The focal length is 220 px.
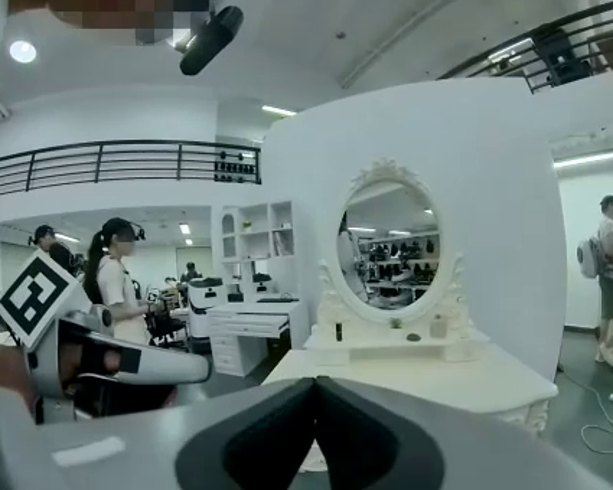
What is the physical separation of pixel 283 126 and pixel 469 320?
3290 mm

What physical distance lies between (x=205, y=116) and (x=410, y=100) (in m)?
4.369

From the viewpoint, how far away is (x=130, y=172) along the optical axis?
10.710 ft

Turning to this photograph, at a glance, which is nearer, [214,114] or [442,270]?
[442,270]

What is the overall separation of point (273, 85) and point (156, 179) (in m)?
3.216

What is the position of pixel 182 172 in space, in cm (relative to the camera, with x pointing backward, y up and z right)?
(-375.7, 139.6, -231.2)

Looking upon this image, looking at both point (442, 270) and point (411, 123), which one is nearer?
point (442, 270)

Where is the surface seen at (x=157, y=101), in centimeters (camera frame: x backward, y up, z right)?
(-366.0, 301.2, -304.2)

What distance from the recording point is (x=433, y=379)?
58.2 cm

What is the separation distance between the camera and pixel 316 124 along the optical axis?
2.301 metres

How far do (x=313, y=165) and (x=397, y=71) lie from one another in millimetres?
4530

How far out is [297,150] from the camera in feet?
8.513

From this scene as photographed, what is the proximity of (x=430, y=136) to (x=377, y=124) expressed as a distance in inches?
20.02

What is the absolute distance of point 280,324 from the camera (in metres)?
1.735

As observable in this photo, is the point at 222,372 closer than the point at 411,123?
No

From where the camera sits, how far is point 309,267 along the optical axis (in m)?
2.200

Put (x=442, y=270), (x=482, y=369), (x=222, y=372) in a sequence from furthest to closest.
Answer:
(x=222, y=372), (x=442, y=270), (x=482, y=369)

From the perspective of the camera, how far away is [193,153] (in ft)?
12.415

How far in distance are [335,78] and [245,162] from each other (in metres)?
3.153

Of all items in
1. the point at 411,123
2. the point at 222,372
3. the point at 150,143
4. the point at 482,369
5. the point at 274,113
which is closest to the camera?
the point at 482,369

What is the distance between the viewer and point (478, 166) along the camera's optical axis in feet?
2.893

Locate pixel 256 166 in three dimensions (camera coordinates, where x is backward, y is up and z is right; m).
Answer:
(-4.472, 1.661, -1.059)

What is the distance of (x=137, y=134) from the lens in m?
3.404
